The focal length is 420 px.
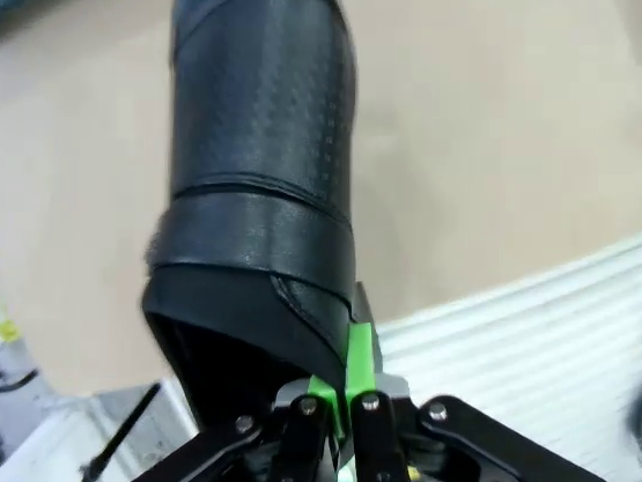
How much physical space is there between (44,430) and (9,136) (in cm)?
165.0

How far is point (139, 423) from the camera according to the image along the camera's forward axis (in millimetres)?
1491

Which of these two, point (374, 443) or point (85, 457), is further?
point (85, 457)

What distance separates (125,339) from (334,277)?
33.1cm

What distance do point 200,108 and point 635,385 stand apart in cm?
72.5

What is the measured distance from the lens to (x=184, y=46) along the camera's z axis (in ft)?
0.426

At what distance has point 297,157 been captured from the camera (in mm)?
120

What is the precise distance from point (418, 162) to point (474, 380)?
343mm

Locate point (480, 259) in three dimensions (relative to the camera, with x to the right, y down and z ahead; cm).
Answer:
(13.7, 1.6, 34.3)

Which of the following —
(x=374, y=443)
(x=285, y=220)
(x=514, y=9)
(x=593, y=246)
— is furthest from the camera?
(x=593, y=246)

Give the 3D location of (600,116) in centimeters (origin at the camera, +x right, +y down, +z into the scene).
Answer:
(25.2, -11.3, 30.9)

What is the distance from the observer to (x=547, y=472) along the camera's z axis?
7.5 centimetres

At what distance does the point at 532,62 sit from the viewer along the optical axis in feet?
0.995

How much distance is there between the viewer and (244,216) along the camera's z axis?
111 mm

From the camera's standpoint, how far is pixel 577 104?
1.012 feet

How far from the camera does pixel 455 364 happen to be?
515mm

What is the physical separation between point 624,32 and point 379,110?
10.18 inches

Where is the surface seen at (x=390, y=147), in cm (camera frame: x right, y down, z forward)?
(5.5, -7.5, 32.6)

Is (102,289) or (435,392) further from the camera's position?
(435,392)

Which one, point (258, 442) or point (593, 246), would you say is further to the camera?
point (593, 246)

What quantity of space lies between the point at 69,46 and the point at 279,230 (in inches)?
13.68

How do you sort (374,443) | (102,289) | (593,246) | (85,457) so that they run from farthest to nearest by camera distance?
(85,457) > (102,289) > (593,246) > (374,443)

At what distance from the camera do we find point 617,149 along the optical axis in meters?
0.315
